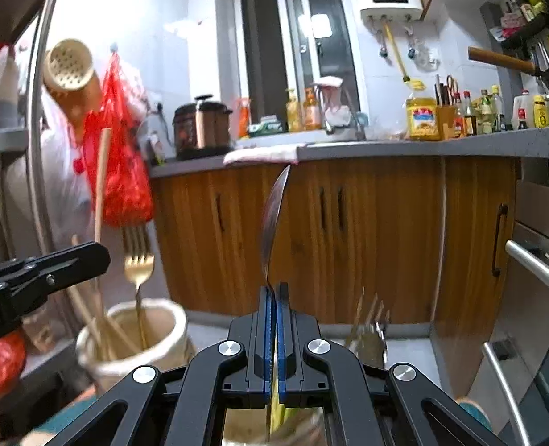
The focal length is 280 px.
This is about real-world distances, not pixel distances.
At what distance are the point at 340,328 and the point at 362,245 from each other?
37.3 centimetres

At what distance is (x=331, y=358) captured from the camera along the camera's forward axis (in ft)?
0.242

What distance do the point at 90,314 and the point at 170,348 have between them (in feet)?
0.261

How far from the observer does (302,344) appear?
3.24 inches

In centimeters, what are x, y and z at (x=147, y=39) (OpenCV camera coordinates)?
(-63.7, -92.5, 105.2)

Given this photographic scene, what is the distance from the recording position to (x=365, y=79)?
130.3cm

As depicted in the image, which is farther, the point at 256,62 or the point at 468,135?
the point at 256,62

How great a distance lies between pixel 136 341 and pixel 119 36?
1.296 metres

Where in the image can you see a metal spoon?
(270, 224)

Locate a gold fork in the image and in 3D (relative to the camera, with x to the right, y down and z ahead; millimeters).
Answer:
[138, 270], at (-107, 38, 197)

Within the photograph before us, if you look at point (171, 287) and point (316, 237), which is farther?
point (171, 287)

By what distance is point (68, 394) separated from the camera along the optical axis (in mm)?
510

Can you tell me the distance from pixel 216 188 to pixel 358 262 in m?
0.607

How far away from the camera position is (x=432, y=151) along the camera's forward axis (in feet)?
2.546

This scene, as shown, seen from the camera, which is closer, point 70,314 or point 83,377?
point 70,314

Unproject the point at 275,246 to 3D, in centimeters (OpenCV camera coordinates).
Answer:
(0.3, 9.0, 104.3)

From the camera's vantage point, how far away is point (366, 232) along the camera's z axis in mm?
931

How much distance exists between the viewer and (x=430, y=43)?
1083mm

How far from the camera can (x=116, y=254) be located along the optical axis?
955 millimetres
